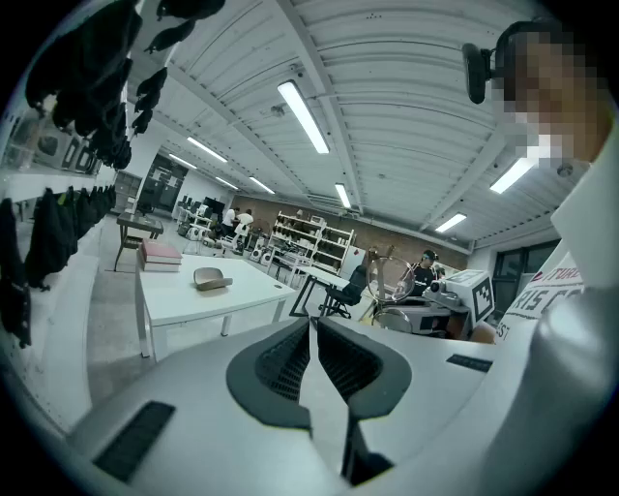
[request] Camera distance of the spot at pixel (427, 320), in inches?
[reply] The depth is 5.7 inches.
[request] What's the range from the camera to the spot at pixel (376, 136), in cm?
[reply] Looks like 173.6 centimeters.
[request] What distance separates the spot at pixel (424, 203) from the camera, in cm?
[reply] The camera is 288.7 centimeters from the spot at pixel (424, 203).
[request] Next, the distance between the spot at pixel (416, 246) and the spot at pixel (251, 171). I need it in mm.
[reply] 5870 millimeters or so.
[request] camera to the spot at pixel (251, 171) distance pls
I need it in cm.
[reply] Depth: 446.1 centimeters.
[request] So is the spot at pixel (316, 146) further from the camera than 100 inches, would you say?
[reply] no
